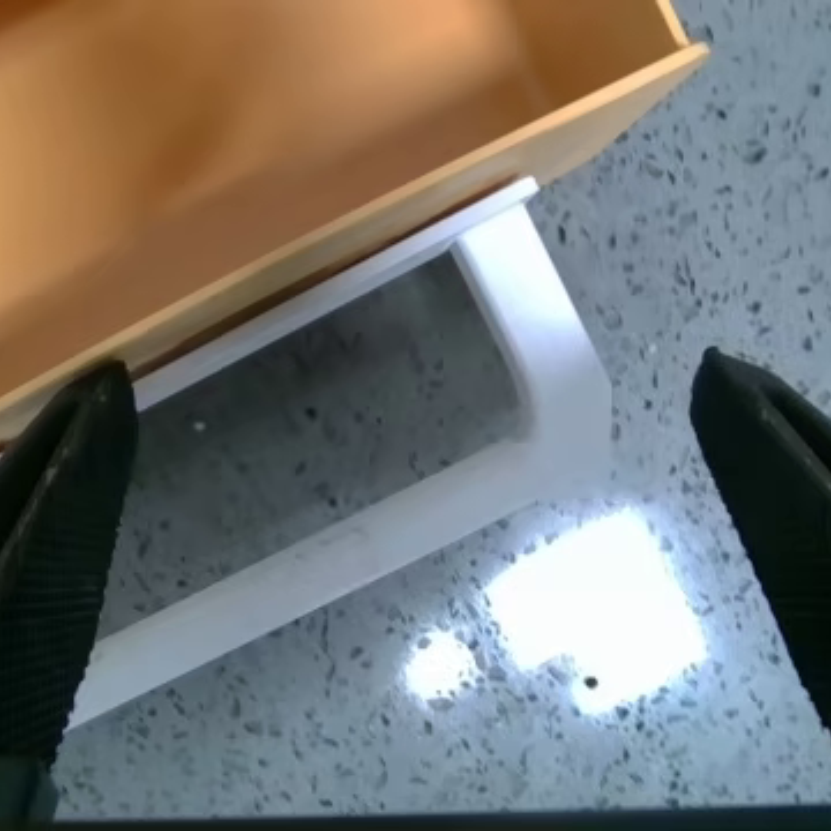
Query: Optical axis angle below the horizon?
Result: 85 deg
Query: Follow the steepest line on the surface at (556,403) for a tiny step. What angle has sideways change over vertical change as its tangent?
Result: 83 deg
